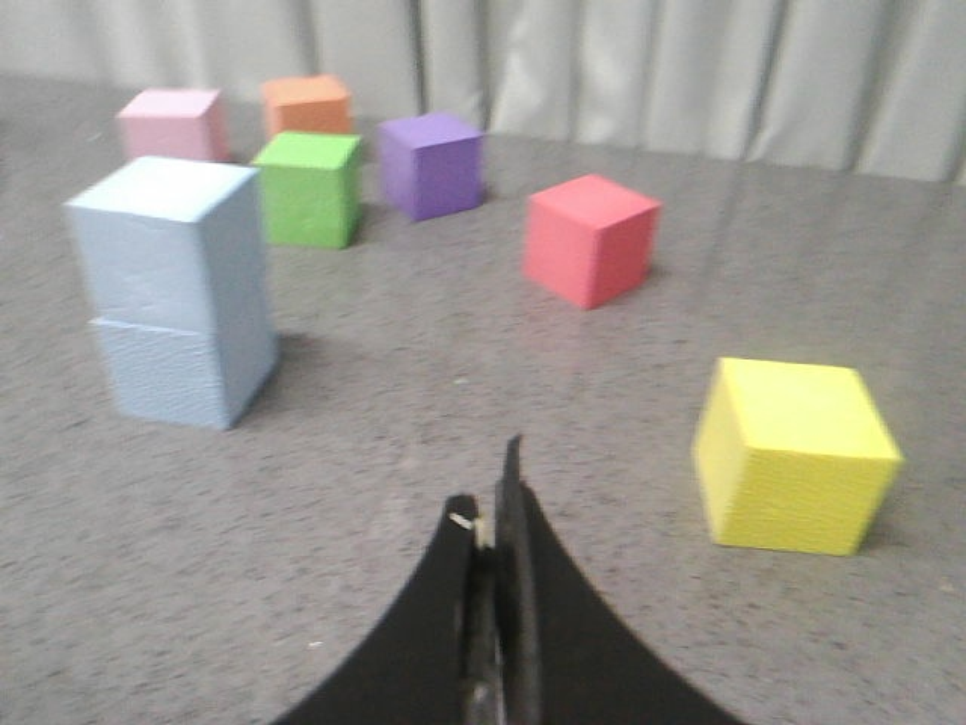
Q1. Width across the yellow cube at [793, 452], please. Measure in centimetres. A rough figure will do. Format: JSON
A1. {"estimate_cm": 10}

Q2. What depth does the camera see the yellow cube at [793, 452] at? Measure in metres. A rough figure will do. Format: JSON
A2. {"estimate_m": 0.30}

